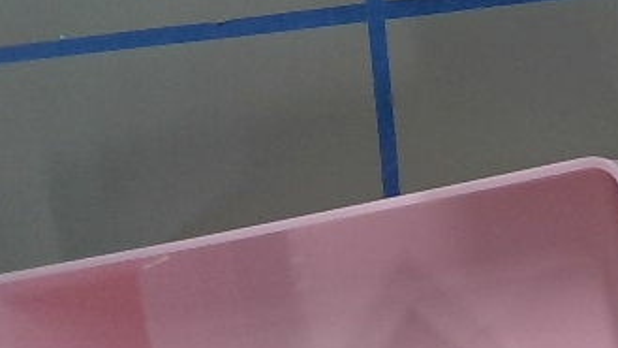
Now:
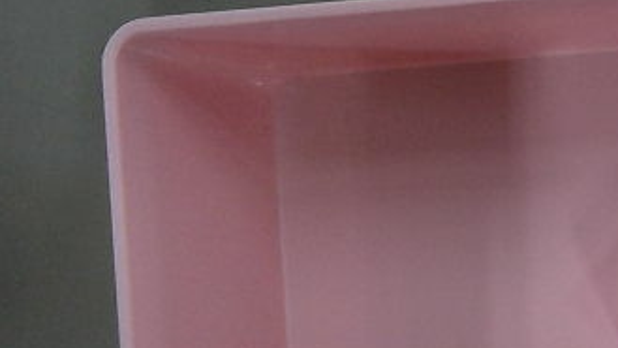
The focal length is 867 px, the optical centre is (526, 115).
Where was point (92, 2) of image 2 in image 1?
[16, 215]
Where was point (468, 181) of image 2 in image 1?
[271, 323]
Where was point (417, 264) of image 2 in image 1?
out of view
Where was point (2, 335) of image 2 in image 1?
out of view
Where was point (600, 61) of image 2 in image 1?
[345, 227]
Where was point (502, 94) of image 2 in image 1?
[284, 258]
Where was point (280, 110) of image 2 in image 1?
[142, 283]
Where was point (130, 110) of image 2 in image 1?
out of view
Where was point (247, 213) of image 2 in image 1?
out of view
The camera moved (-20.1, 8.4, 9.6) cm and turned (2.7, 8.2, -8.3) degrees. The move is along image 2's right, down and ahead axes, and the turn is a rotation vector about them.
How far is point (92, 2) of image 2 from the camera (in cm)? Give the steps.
Same point in image 1: (16, 215)
Lens distortion: small
With the camera's turn undone = (16, 215) rotated by (-2.7, -8.2, 8.3) degrees = (-184, 177)
Shift in x = -184 − 92 = -276 px
Pixels from centre = -184 − 526 = -710 px
Depth = (focal length × move right − pixels from centre × move ahead) / shift = (867 × (-20.1) − (-710) × 9.6) / (-276) = (-17426.7 − (-6816)) / (-276) = -10610.7 / (-276) = 38.4 cm
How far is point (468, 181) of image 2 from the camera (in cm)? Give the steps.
Same point in image 1: (271, 323)
Lens distortion: small
With the camera's turn undone = (271, 323) rotated by (-2.7, -8.2, 8.3) degrees = (92, 329)
Shift in x = 92 − 468 = -376 px
Pixels from centre = 92 − 526 = -434 px
Depth = (focal length × move right − pixels from centre × move ahead) / shift = (867 × (-20.1) − (-434) × 9.6) / (-376) = (-17426.7 − (-4166.4)) / (-376) = -13260.3 / (-376) = 35.3 cm
